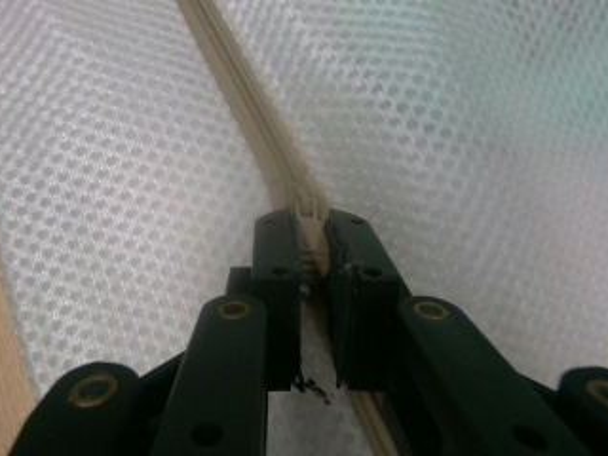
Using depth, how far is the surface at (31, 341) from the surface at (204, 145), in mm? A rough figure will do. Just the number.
74
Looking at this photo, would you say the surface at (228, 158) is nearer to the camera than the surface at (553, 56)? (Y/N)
Y
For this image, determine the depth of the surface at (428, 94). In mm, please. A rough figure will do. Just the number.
127
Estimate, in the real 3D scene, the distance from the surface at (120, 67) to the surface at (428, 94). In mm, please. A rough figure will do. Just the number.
96
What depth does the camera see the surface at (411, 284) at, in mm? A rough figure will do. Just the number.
108
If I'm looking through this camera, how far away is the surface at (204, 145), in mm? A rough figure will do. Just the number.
107
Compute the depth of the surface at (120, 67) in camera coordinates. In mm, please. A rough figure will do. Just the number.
127
